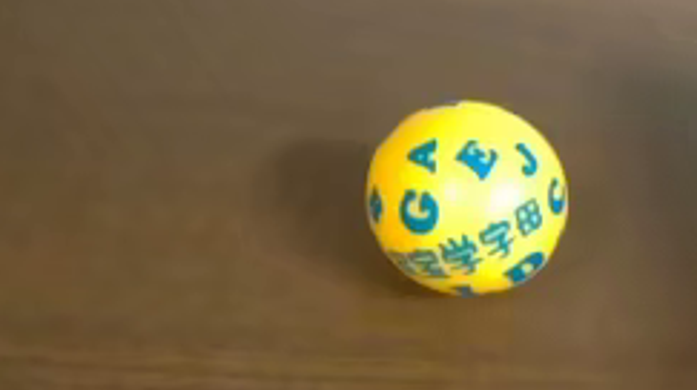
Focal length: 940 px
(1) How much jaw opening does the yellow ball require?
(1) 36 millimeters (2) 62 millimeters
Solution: 2
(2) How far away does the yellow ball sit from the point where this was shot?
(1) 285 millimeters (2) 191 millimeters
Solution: 1
